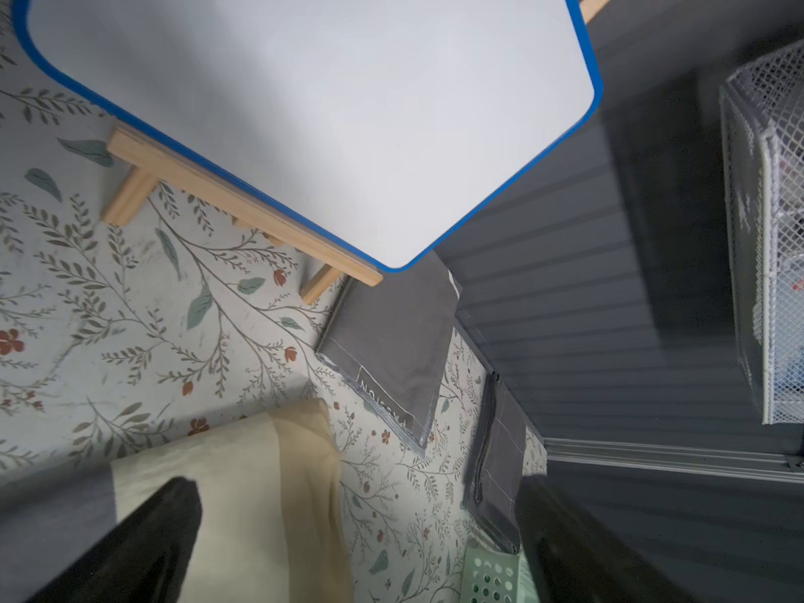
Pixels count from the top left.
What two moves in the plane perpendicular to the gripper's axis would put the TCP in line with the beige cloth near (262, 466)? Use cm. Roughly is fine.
left: 7, then down: 15
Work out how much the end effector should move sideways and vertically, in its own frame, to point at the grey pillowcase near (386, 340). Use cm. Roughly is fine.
right: 4, then down: 14
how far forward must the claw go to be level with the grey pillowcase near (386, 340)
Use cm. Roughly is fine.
29
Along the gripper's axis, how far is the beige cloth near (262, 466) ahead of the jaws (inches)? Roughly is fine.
5
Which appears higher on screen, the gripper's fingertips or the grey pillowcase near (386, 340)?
the grey pillowcase near (386, 340)
